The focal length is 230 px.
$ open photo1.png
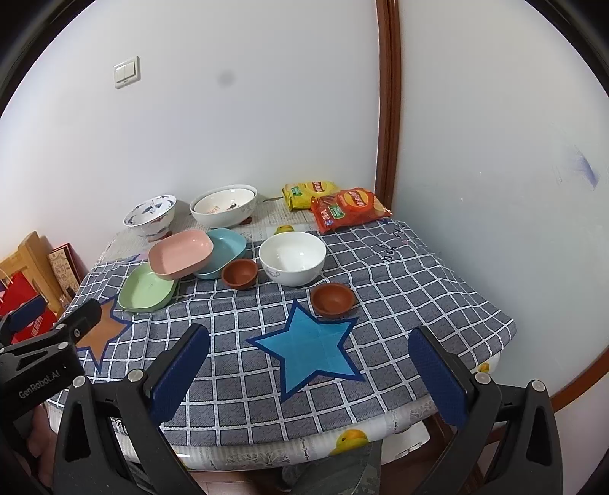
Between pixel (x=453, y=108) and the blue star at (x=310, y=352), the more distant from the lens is pixel (x=453, y=108).
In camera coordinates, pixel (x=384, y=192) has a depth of 80.2 centimetres.
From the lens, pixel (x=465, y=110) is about 37.1 centimetres away.
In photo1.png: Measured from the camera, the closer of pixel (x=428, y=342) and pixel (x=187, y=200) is pixel (x=428, y=342).
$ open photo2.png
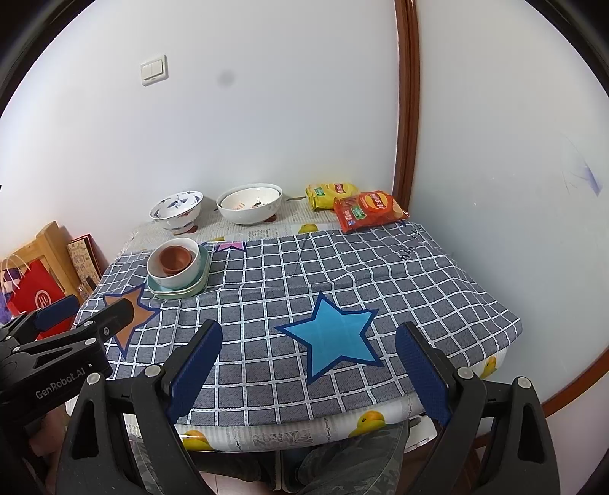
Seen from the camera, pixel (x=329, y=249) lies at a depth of 53.9 centimetres.
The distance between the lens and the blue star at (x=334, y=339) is 35.6 centimetres.
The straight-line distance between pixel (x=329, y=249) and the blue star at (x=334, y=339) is 23.5 centimetres.
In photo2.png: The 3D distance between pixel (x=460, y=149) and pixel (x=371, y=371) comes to 59.2 centimetres.
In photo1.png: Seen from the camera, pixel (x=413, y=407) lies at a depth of 24.4 centimetres.
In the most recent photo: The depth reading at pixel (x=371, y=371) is 30.7 centimetres.
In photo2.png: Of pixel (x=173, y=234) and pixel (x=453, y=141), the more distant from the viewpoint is pixel (x=173, y=234).
